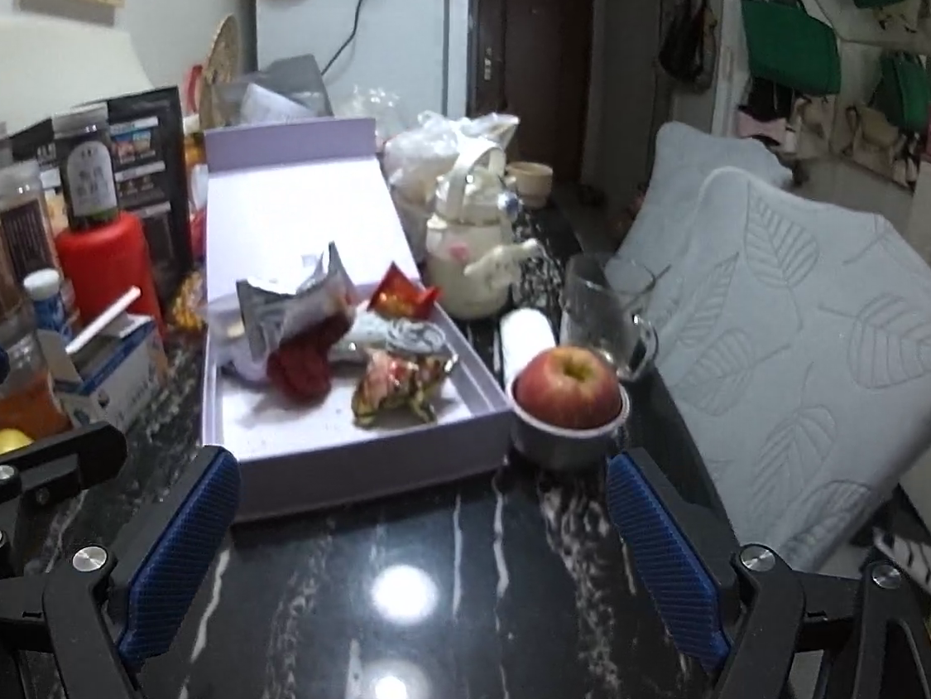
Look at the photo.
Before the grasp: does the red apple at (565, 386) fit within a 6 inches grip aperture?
yes
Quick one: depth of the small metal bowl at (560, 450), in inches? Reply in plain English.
The z-distance from the camera to the small metal bowl at (560, 450) is 13.8 inches.
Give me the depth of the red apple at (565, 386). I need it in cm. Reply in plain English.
The red apple at (565, 386) lies at roughly 34.5 centimetres from the camera.
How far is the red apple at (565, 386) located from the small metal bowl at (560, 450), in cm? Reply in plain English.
The red apple at (565, 386) and the small metal bowl at (560, 450) sit about 4.8 centimetres from each other.
